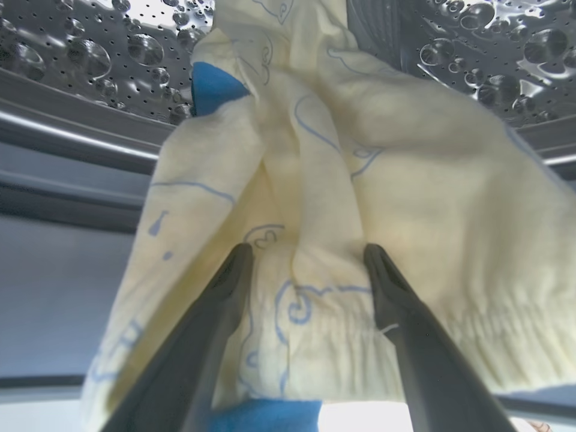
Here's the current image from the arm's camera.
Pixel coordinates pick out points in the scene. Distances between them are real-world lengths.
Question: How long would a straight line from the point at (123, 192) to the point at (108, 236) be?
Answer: 1.9 centimetres

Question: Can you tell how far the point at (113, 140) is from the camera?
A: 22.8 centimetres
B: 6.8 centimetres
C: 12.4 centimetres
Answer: C

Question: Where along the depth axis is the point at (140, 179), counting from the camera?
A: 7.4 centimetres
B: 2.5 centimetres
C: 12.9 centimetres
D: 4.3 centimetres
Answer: C

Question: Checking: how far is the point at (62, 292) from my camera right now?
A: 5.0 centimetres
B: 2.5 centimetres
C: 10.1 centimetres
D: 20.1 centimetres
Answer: C

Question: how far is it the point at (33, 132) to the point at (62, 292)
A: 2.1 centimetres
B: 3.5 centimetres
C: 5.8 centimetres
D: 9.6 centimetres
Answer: C

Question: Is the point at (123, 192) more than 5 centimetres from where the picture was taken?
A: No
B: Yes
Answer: B

